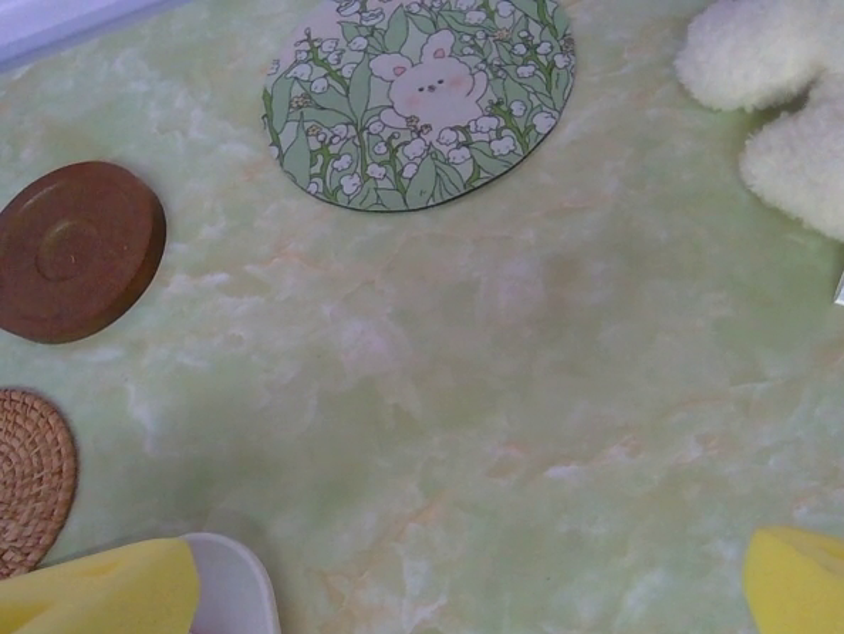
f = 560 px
**Quick one: left or right to back the gripper off from the white plush toy at <810, 115>?**
Left.

**If the robot picked up the white plush toy at <810, 115>, which horizontal direction would it need to carry it to reach the floral coaster at <419, 100>?**
Left.

**Would a 160 mm advance of the gripper push its fingertips past the spot where they're even with the floral coaster at <419, 100>? (yes/no)**
No.

